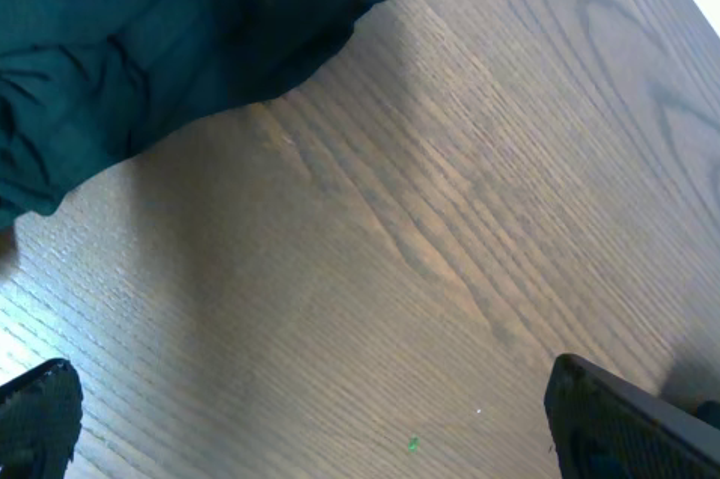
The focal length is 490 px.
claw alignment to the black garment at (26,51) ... Left 10.1 centimeters / up 4.5 centimeters.
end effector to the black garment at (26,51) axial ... 11.4 centimeters.
